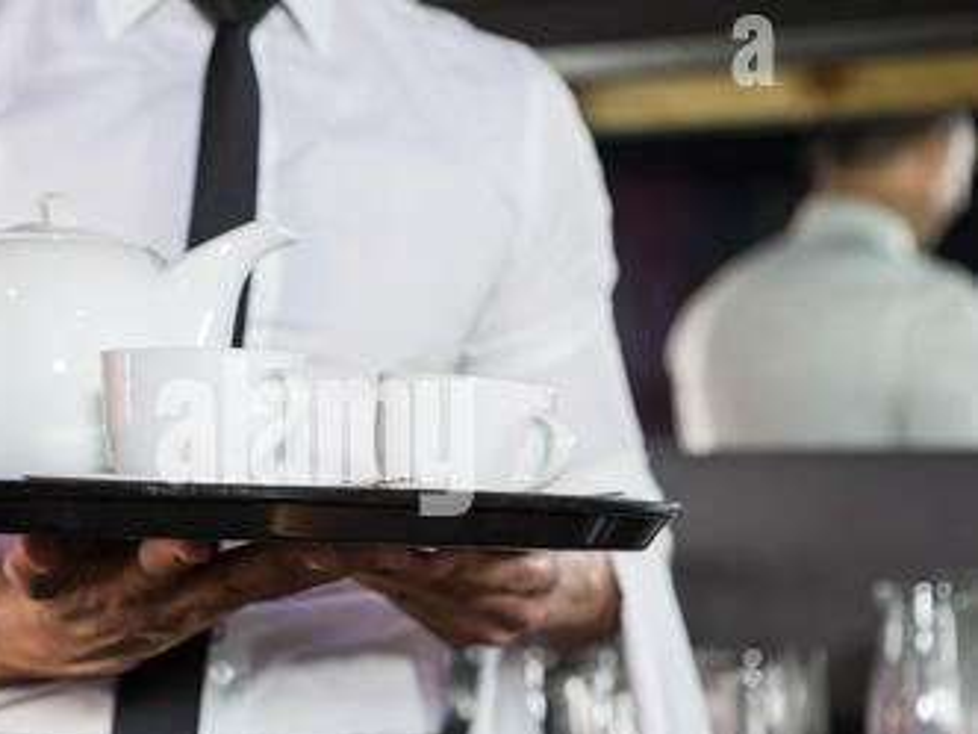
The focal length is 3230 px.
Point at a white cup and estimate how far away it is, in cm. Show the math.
Position in the image: (204, 414)
Endpoints: (104, 408), (304, 420)
Span in pixels = √((304 − 104)² + (420 − 408)²) = 200 px
True span ≈ 9.2 cm
Distance = focal length × true span / span in pixels = 3230 × 9.2 / 200 = 148.6 cm
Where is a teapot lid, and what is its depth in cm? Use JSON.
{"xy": [51, 222], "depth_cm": 159.6}
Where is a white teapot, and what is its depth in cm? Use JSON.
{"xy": [33, 337], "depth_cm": 152.8}
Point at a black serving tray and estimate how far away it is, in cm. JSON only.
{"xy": [243, 511], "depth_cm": 140.4}
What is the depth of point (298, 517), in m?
1.411
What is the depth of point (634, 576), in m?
1.895
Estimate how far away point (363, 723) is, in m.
1.896
